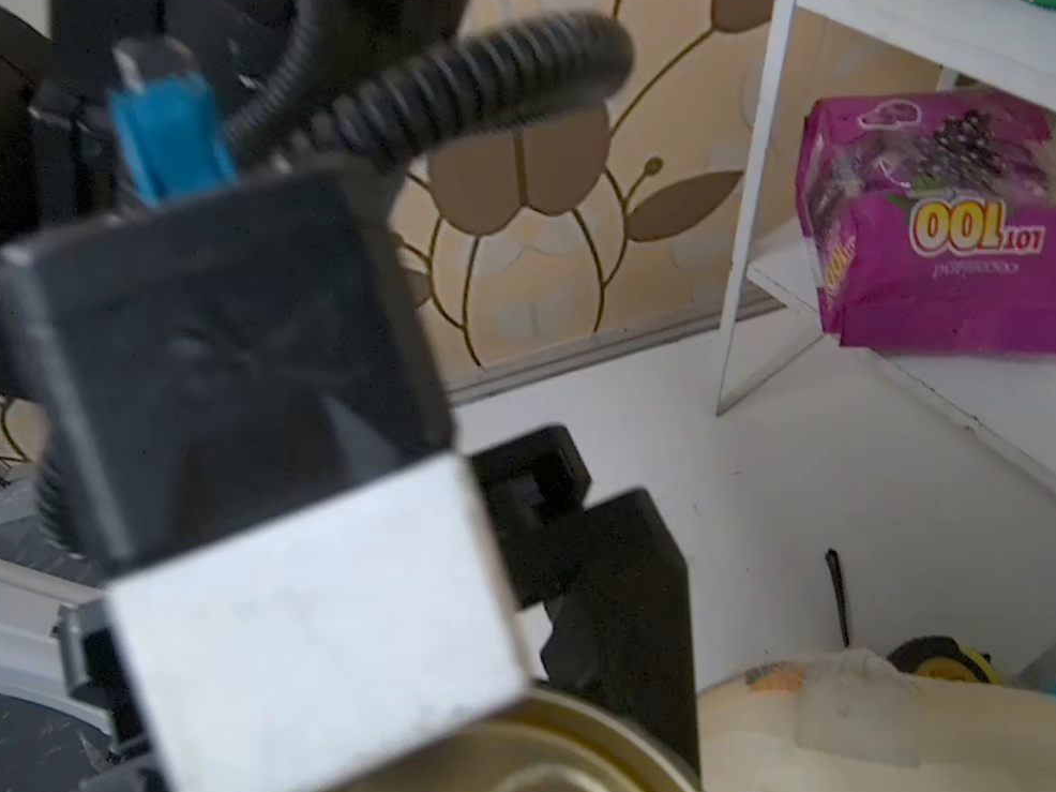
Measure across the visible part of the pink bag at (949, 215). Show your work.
True span ≈ 16.0 cm
Endpoints: (948, 350), (951, 91)
Span in pixels = √((951 - 948)² + (350 - 91)²) = 259 px
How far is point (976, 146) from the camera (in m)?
0.433
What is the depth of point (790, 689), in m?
0.251
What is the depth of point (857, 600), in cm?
52.5
